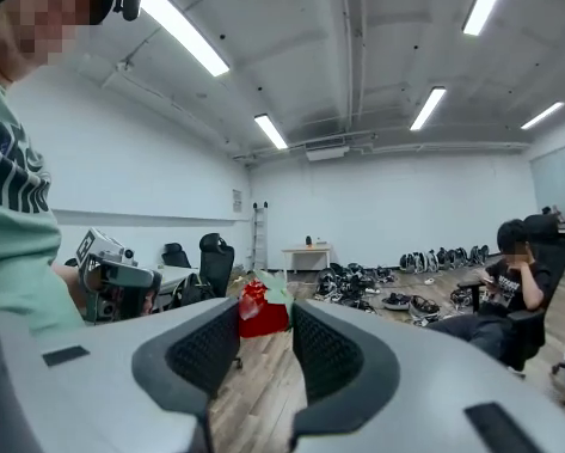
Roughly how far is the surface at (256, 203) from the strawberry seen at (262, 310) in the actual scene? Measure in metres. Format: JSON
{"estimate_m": 4.92}
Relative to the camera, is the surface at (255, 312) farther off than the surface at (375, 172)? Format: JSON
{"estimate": false}
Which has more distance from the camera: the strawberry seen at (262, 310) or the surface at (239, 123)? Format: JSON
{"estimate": "surface at (239, 123)"}
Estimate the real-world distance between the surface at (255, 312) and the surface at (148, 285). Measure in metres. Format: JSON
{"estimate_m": 0.21}
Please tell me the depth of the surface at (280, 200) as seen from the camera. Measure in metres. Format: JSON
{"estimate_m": 4.73}
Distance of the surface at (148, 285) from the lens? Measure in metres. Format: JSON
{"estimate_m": 0.21}
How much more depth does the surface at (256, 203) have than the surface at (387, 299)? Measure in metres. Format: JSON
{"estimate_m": 2.62}
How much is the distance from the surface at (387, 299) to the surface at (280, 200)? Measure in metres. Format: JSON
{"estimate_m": 3.36}
